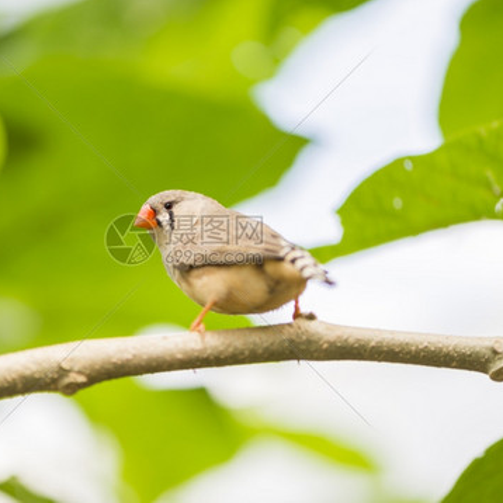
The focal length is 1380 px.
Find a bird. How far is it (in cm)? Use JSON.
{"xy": [226, 256], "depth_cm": 61.0}
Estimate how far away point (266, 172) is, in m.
0.797
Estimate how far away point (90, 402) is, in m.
0.853
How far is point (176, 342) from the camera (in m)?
0.512
